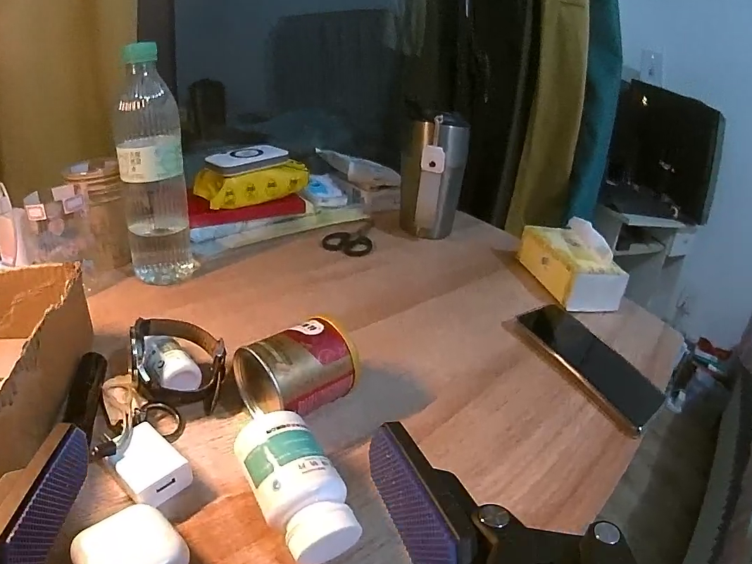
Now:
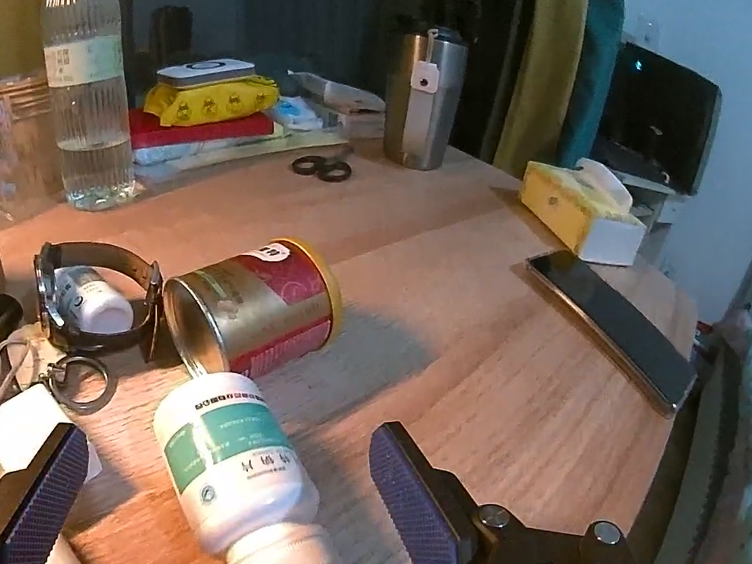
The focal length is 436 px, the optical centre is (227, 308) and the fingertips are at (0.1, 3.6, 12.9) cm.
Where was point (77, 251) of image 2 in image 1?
[161, 324]
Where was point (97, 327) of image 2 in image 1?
[173, 384]
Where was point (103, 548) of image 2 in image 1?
[196, 533]
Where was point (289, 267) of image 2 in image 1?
[324, 338]
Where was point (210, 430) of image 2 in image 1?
[276, 446]
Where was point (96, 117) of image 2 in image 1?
[163, 208]
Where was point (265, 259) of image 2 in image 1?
[307, 333]
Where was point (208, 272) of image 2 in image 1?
[266, 343]
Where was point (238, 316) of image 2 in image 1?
[289, 373]
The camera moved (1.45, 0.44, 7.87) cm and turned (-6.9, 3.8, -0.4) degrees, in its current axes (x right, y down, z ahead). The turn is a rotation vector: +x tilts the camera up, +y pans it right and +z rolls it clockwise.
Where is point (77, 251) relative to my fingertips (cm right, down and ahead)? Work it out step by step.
Same point in image 1: (161, 324)
Lens distortion: too large to triangulate
Depth by eye ≈ 21.4 cm
Right of the camera ≈ -7.7 cm
Down from the camera ≈ -3.0 cm
Offset = (right, down, depth) - fingertips = (-7.7, -3.0, 21.4) - (0.1, 3.6, 12.9) = (-7.8, -6.6, 8.5) cm
Would the fingertips close on that exact spot? no
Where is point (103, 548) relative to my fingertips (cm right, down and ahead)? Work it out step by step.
Same point in image 1: (196, 533)
Lens distortion: large, but it mostly cancels out here
Corrected for the turn = (196, 533) rotated by (6.9, -3.8, 0.4) degrees = (168, 471)
Shift in y = 471 - 548 = -77 px
Pixels from centre = 471 - 308 = 163 px
Depth = (focal length · move down - pixels from centre · move ahead) / shift = (436 · 0.44 - 163 · 7.87) / (-77) = (191.84 - 1282.81) / (-77) = -1090.97 / (-77) = 14.2 cm
Right of the camera ≈ -4.7 cm
Down from the camera ≈ 9.1 cm
Offset = (right, down, depth) - fingertips = (-4.7, 9.1, 14.2) - (0.1, 3.6, 12.9) = (-4.8, 5.5, 1.3) cm
Would the fingertips close on that exact spot? no
